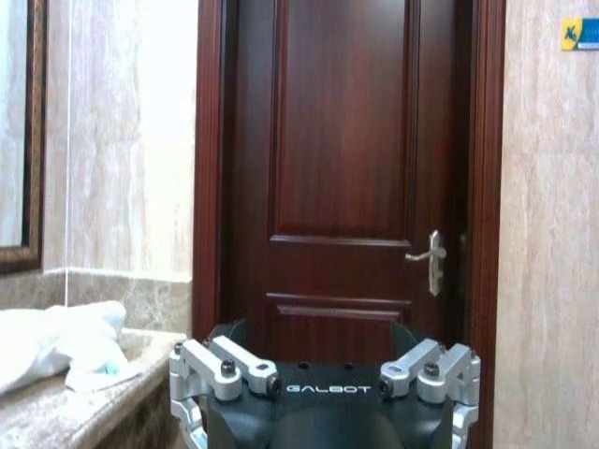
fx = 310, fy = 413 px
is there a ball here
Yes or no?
No.
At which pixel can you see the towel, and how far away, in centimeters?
column 56, row 345, 60.3 cm
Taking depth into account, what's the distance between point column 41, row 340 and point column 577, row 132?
131.0 cm.
